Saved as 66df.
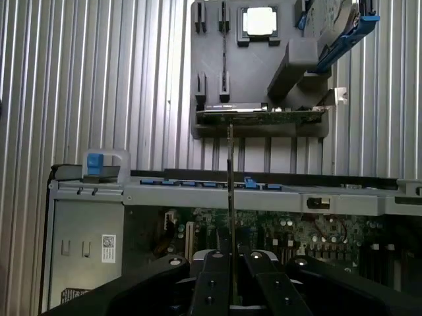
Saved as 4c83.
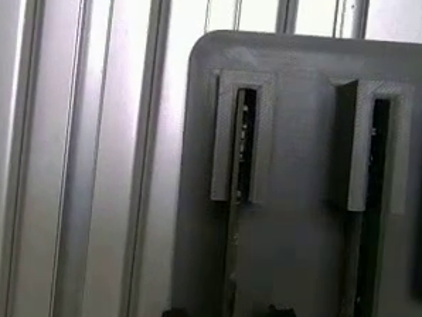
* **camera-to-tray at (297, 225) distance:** 16.9 cm
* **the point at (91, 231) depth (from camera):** 17.6 cm
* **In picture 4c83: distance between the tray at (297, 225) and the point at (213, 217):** 2.6 cm
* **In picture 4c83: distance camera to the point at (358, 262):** 16.4 cm
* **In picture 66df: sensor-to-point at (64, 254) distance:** 23.7 cm
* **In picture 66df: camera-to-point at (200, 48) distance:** 39.8 cm
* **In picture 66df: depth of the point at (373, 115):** 38.9 cm
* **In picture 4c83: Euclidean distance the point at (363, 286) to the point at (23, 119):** 11.6 cm
